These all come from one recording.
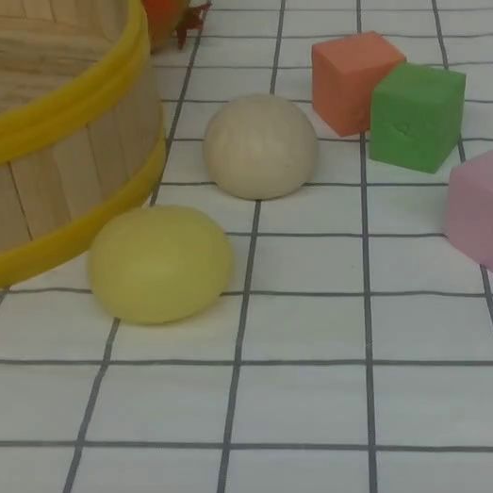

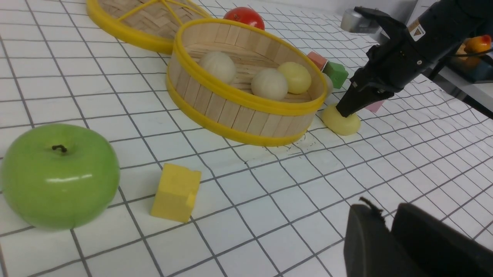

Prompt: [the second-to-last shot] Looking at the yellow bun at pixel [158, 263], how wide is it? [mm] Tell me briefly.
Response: I'd estimate 54 mm.

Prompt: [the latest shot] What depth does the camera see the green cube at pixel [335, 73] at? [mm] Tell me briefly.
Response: About 620 mm.

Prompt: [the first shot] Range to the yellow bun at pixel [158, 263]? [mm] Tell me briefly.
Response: 306 mm, roughly.

